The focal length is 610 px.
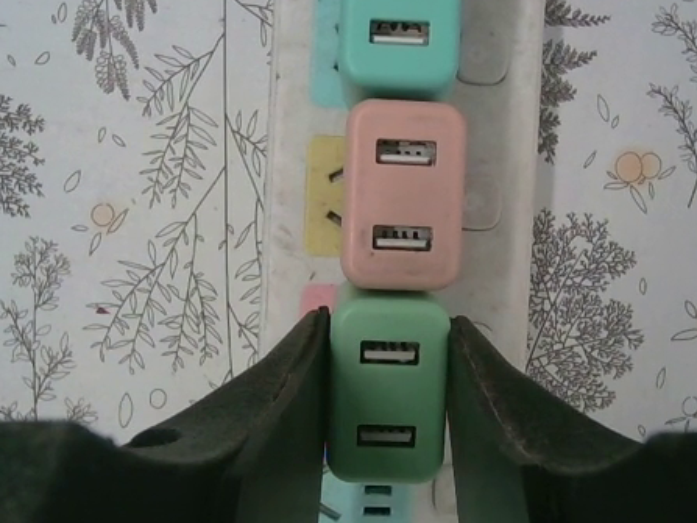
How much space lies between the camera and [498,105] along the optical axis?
0.171 metres

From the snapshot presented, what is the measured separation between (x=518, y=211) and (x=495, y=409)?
98mm

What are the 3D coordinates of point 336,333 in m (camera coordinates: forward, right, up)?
(0.128, -0.002, -0.015)

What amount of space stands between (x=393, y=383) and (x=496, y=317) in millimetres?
59

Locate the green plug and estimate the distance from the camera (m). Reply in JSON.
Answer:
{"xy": [389, 383], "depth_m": 0.127}

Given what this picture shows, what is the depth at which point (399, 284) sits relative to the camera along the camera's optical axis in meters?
0.129

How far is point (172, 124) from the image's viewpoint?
203mm

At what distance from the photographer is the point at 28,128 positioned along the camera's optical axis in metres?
0.204

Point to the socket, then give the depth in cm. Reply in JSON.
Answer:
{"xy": [502, 111], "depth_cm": 17.2}

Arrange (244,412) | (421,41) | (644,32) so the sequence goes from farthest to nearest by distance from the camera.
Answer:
(644,32) → (421,41) → (244,412)

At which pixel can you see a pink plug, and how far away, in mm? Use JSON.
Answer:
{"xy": [404, 197], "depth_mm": 127}

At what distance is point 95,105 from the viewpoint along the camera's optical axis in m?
0.203

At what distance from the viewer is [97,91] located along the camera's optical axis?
0.665 ft

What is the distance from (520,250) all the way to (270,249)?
72 millimetres

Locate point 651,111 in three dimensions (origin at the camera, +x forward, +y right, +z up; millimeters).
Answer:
(201, 104, 51)

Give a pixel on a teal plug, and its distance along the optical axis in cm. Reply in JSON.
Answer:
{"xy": [407, 0], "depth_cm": 12.5}

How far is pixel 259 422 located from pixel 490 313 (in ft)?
0.348

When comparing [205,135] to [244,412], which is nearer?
[244,412]

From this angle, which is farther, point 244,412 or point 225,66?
point 225,66

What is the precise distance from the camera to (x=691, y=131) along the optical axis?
0.202 m

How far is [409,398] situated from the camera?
0.417ft
